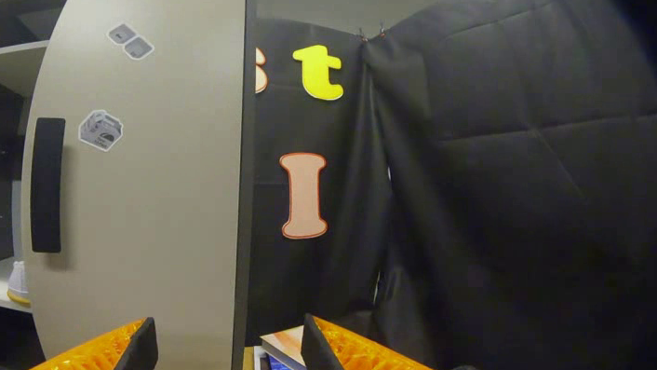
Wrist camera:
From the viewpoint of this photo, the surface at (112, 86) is 0.22 m away.
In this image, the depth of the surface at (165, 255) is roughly 0.26 m.
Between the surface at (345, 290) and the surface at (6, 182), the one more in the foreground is the surface at (6, 182).
